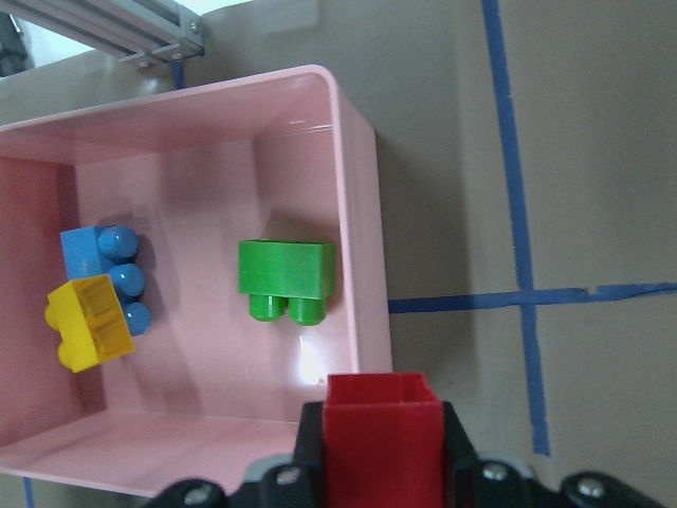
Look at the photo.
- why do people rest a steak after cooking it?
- Resting lets the juices redistribute so less runs out when it's cut.
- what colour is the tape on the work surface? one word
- Blue
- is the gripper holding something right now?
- Yes, a red block
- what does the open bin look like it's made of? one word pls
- Plastic
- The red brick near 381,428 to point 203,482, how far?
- ~0.047m.
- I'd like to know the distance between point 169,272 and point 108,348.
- ~0.078m.
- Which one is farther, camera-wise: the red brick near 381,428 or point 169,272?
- Point 169,272.
